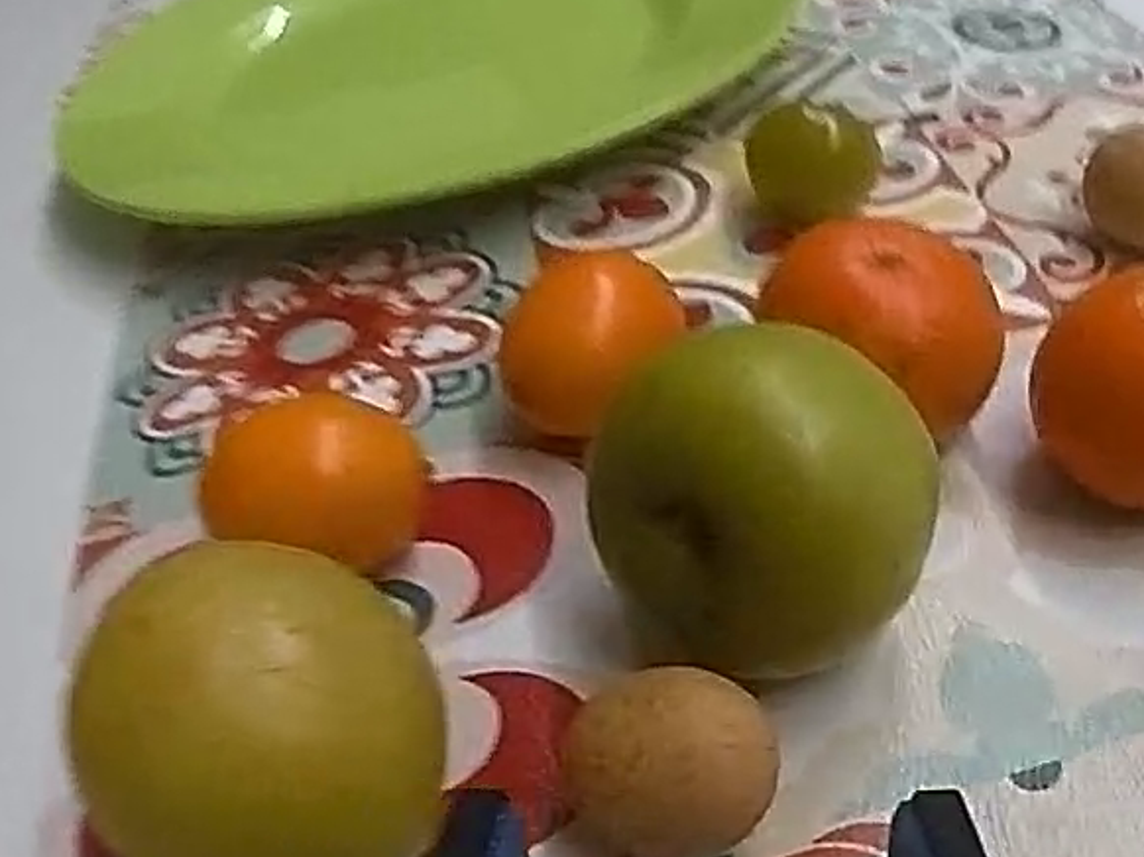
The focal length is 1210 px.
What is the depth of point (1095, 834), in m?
0.16
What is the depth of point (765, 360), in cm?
15.8
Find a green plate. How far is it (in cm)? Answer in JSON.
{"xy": [427, 48], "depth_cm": 34.0}
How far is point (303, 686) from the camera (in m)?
0.14
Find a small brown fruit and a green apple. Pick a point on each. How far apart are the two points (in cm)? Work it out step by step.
Small brown fruit: at (673, 765), depth: about 14.6 cm
Green apple: at (765, 500), depth: about 15.1 cm
Gap in the image plane: about 3.5 cm
Depth gap = 15.1 - 14.6 = 0.5 cm
Distance = sqrt(gap in the image plane^2 + depth gap^2) = sqrt(3.5^2 + 0.5^2) = 3.5 cm
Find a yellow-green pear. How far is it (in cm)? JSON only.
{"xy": [260, 736], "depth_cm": 13.0}
